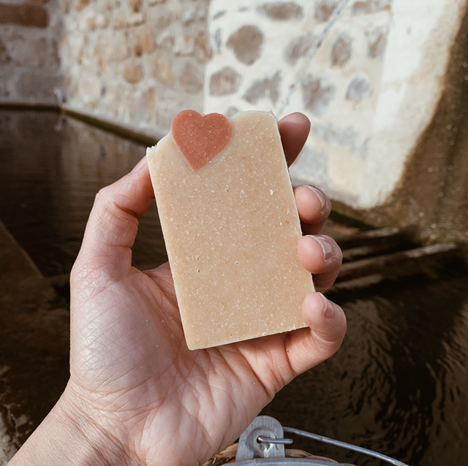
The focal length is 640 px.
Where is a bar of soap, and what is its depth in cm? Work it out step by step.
Location: (230, 226)
Endpoints: (210, 115), (248, 338)
Size in pixels = √((248 − 210)² + (338 − 115)²) = 226 px
Real size ≈ 8.1 cm
Distance from the camera = focal length × real size / size in pixels = 640 × 8.1 / 226 = 22.9 cm
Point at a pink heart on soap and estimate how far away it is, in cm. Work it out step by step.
Location: (200, 136)
Endpoints: (173, 137), (231, 134)
Size in pixels = √((231 − 173)² + (137 − 134)²) = 58 px
Real size ≈ 2.1 cm
Distance from the camera = focal length × real size / size in pixels = 640 × 2.1 / 58 = 23.2 cm
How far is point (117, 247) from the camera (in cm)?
24.3
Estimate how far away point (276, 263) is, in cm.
23.3
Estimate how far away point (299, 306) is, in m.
0.23
